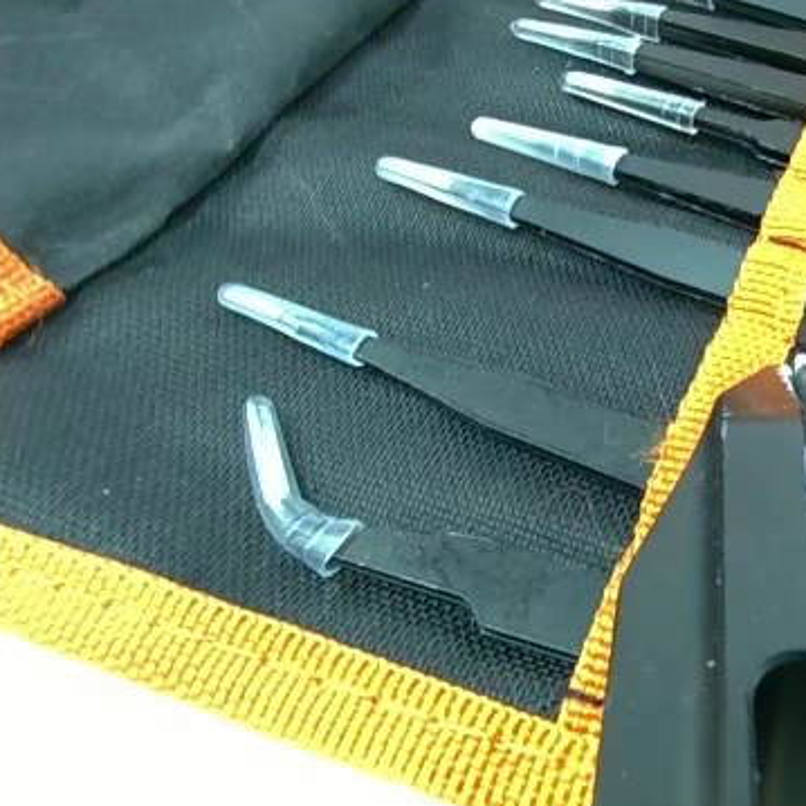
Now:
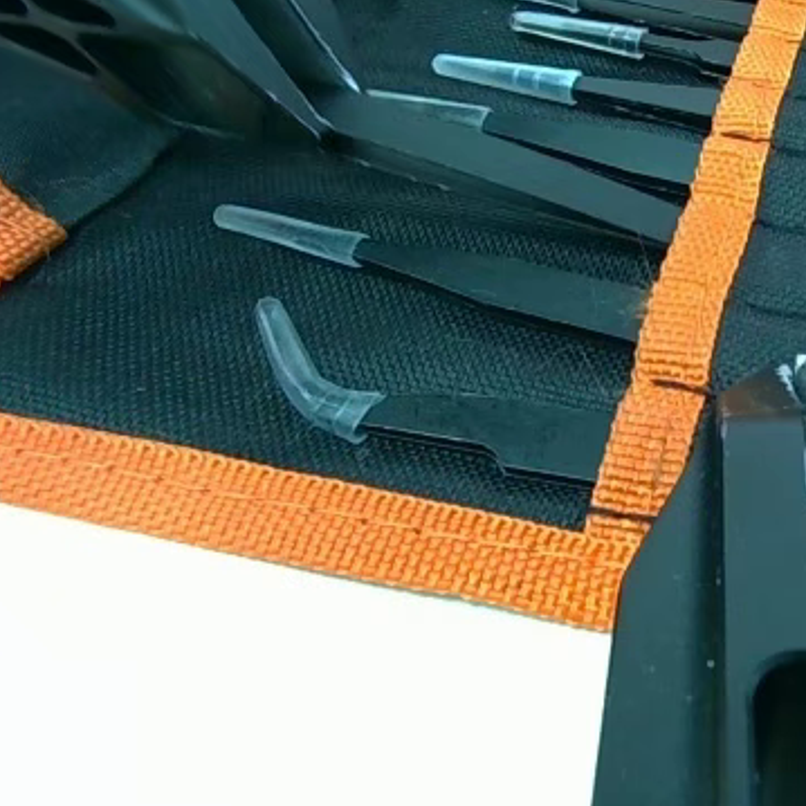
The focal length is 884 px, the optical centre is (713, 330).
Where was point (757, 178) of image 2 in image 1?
[803, 295]
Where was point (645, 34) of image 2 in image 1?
[701, 108]
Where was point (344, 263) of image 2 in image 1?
[345, 361]
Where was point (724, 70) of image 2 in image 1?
[782, 158]
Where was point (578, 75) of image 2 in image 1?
[623, 153]
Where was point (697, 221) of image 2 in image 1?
[729, 344]
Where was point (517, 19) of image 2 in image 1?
[568, 79]
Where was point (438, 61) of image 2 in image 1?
[479, 125]
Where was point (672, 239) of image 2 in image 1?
[702, 356]
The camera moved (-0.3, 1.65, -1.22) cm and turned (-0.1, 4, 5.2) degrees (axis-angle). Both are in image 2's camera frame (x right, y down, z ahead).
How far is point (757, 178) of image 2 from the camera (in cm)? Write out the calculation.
Match in image 1: (803, 295)
Lens distortion: small
With the camera's turn undone = (803, 295) rotated by (0.1, -4, -5.2) degrees = (737, 288)
Shift in y = 288 - 178 = 110 px
Pixels from centre = 288 - 330 = -42 px
Depth = (focal length · move down - pixels from centre · move ahead) / shift = (884 · 1.65 - (-42) · (-1.22)) / 110 = (1458.6 - 51.24) / 110 = 1407.36 / 110 = 12.8 cm
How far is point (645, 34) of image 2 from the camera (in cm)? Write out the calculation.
Match in image 1: (701, 108)
Lens distortion: small
With the camera's turn undone = (701, 108) rotated by (0.1, -4, -5.2) degrees = (619, 110)
Shift in y = 110 - 34 = 76 px
Pixels from centre = 110 - 330 = -220 px
Depth = (focal length · move down - pixels from centre · move ahead) / shift = (884 · 1.65 - (-220) · (-1.22)) / 76 = (1458.6 - 268.4) / 76 = 1190.2 / 76 = 15.7 cm
